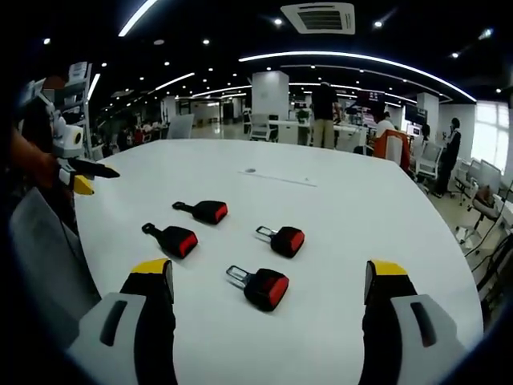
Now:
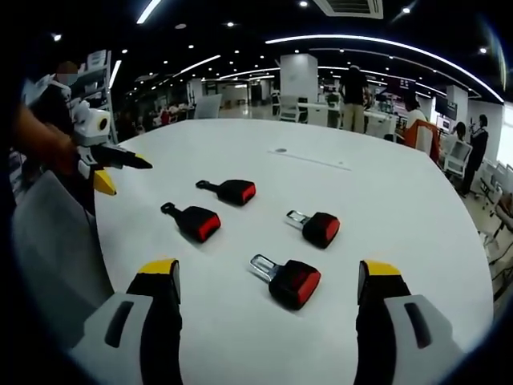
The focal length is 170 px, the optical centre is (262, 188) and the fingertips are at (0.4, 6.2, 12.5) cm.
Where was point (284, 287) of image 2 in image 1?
[256, 291]
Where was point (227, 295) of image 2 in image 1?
[208, 302]
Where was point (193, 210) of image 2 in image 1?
[172, 229]
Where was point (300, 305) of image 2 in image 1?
[273, 306]
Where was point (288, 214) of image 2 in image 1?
[257, 230]
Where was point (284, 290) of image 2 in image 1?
[257, 294]
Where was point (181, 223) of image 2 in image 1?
[162, 241]
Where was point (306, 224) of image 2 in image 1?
[274, 237]
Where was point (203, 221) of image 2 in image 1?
[182, 239]
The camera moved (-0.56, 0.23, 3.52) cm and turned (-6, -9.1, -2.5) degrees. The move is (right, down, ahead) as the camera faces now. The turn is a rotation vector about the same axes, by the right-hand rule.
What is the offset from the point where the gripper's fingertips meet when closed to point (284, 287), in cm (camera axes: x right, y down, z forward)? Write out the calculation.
In image 1: (256, 291)
Lens distortion: too large to triangulate
Depth by eye ~ 15.8 cm
Right of the camera ~ 2.4 cm
Down from the camera ~ 10.6 cm
Offset = (right, down, depth) - fingertips = (2.4, 10.6, 15.8) - (0.4, 6.2, 12.5) = (2.0, 4.4, 3.3) cm
Would closing now pinch that exact spot? no
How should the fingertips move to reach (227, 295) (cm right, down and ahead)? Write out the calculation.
In image 1: (208, 302)
Lens distortion: too large to triangulate
Depth by eye ~ 17.3 cm
Right of the camera ~ -4.2 cm
Down from the camera ~ 13.0 cm
Offset = (right, down, depth) - fingertips = (-4.2, 13.0, 17.3) - (0.4, 6.2, 12.5) = (-4.6, 6.8, 4.8) cm
Would closing now pinch that exact spot? no
